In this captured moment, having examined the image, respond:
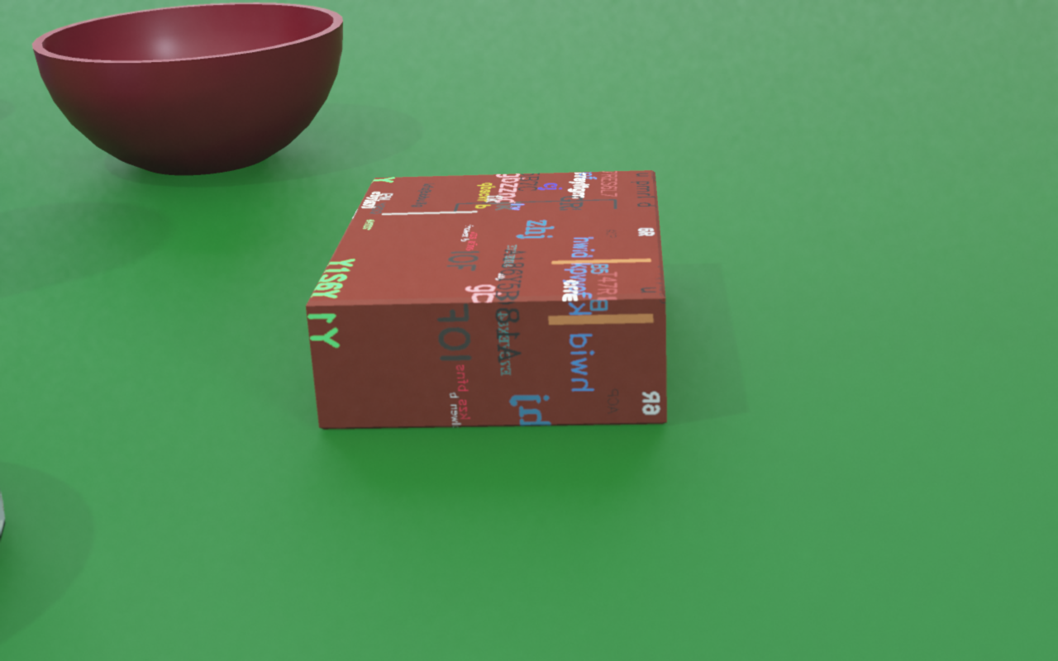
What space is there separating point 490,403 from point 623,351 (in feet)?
0.096

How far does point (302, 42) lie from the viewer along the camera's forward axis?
0.461 metres

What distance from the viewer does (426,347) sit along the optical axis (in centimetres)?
29.3

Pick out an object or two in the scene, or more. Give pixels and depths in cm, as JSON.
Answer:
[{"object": "bowl", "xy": [197, 92], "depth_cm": 44.7}]

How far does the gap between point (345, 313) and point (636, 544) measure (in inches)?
3.05

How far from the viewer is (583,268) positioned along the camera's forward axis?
0.991 ft

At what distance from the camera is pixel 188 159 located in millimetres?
469

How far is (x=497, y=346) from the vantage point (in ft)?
0.959

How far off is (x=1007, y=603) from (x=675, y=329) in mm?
126

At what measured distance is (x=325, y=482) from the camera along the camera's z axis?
11.06 inches

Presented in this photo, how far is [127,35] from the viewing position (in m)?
0.523

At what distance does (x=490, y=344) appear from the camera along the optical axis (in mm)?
292

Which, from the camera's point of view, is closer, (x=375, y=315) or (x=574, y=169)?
(x=375, y=315)

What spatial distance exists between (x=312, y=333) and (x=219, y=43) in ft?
0.892

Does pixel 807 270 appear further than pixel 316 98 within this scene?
No

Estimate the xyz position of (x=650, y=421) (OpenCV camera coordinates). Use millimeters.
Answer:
(25, 18, 297)

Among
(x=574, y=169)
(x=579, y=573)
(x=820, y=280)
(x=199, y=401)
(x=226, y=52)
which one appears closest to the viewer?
(x=579, y=573)

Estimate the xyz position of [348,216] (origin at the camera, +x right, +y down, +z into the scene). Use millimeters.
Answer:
(-53, -34, 435)
